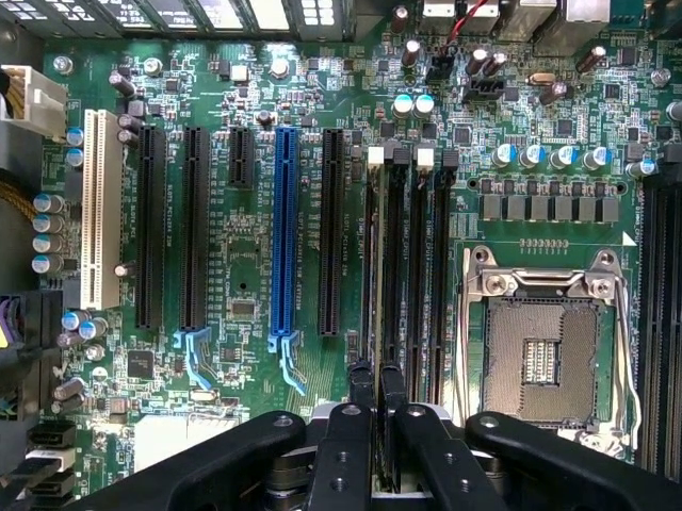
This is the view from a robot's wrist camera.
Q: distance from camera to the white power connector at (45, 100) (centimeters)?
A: 17.7 cm
